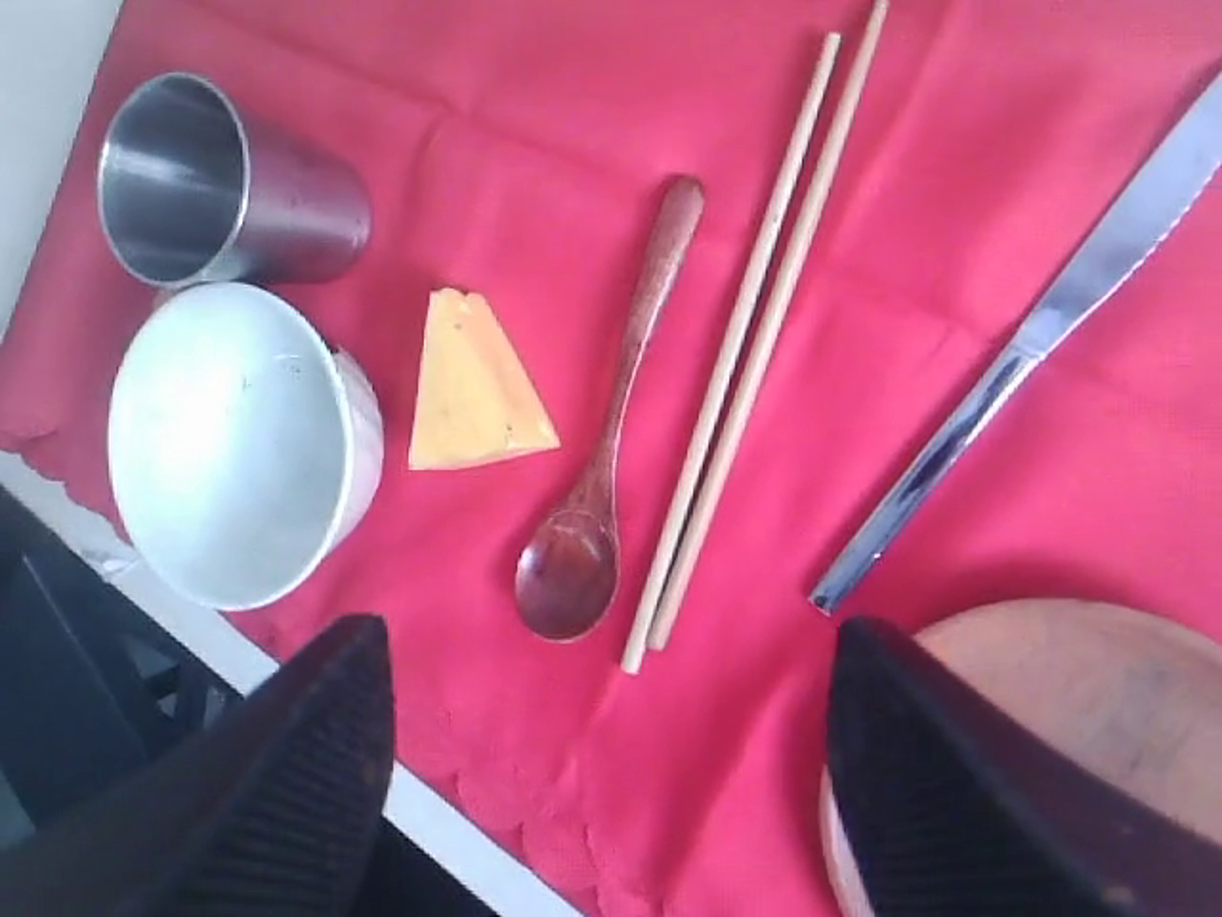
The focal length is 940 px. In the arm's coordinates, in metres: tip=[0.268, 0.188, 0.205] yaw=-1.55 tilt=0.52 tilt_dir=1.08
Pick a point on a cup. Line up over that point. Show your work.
Cup: pixel (210, 191)
Spot straight below the gripper: (893, 464)
Offset right in the picture: about -0.281 m
Offset up in the picture: about 0.095 m
Picture right, in the arm's axes = (cos(yaw), sin(yaw)) = (cos(-1.55), sin(-1.55)) = (0.021, -1.000)
Picture up, in the arm's axes = (-sin(yaw), cos(yaw)) = (1.000, 0.021)
Move = offset right * picture right + offset up * picture up = -0.281 * (0.021, -1.000) + 0.095 * (1.000, 0.021) = (0.089, 0.283) m
Target = tip + move = (0.268, 0.188) + (0.089, 0.283) = (0.357, 0.471) m
Length of the move = sqrt(0.089^2 + 0.283^2) = 0.297 m
Lined up to begin with (within 0.02 m)? 0.297 >= 0.02, so no
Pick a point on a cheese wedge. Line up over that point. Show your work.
Cheese wedge: pixel (482, 415)
Spot straight below the gripper: (893, 464)
Offset right in the picture: about -0.143 m
Offset up in the picture: about 0.010 m
Picture right, in the arm's axes = (cos(yaw), sin(yaw)) = (cos(-1.55), sin(-1.55)) = (0.021, -1.000)
Picture up, in the arm's axes = (-sin(yaw), cos(yaw)) = (1.000, 0.021)
Move = offset right * picture right + offset up * picture up = -0.143 * (0.021, -1.000) + 0.010 * (1.000, 0.021) = (0.007, 0.143) m
Target = tip + move = (0.268, 0.188) + (0.007, 0.143) = (0.275, 0.331) m
Length of the move = sqrt(0.007^2 + 0.143^2) = 0.143 m
Lined up to begin with (within 0.02 m)? 0.143 >= 0.02, so no
